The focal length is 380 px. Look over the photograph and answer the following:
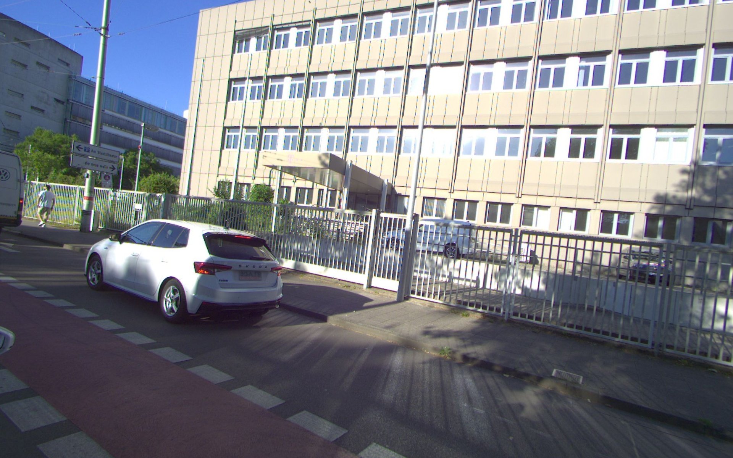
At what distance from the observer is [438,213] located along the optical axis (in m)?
32.7

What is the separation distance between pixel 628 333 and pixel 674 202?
1933 centimetres

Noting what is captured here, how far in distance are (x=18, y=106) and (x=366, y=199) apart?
2379 inches

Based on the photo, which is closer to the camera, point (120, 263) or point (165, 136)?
point (120, 263)

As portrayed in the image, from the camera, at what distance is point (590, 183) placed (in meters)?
24.4

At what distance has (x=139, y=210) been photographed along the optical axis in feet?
54.4

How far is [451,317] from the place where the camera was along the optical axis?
7880 mm

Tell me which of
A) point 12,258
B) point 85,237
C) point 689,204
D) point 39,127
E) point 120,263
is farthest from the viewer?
point 39,127

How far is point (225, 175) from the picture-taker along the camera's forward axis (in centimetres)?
3701

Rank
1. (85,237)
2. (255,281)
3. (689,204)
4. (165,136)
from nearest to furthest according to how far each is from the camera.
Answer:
(255,281)
(85,237)
(689,204)
(165,136)

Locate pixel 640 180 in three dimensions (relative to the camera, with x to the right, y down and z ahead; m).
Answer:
(16.84, -3.50, 23.29)

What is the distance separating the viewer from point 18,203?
11.5 meters

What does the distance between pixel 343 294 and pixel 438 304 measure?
2266 mm

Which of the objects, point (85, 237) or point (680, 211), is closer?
point (85, 237)

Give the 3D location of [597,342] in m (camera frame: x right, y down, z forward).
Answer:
(4.24, 1.84, 6.97)

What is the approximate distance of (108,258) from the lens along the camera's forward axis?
254 inches

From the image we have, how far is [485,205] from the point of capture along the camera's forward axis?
26851 mm

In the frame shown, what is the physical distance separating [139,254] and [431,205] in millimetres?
28600

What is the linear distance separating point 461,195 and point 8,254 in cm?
2432

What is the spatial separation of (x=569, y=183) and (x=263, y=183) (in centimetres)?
2535

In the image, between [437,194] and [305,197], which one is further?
[305,197]

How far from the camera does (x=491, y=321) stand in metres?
7.86

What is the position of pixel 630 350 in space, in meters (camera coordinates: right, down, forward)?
(4.67, 1.90, 6.69)
